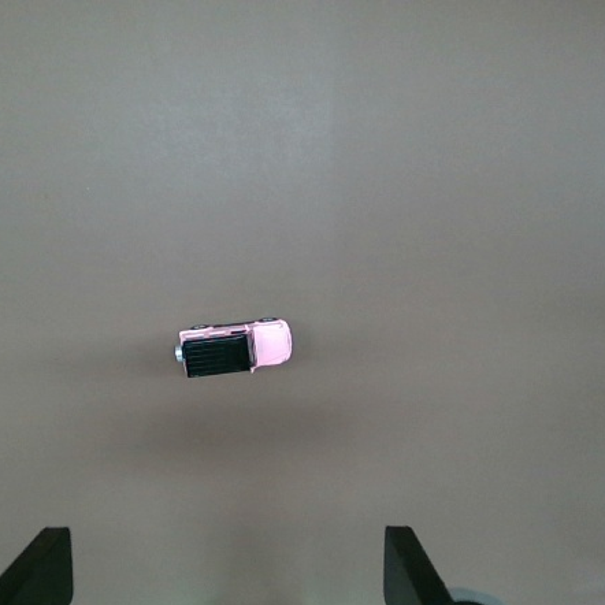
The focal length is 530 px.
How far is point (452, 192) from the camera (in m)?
0.605
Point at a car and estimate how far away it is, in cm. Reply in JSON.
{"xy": [211, 349], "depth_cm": 58.2}
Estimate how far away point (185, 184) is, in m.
0.587
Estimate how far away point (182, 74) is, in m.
0.562
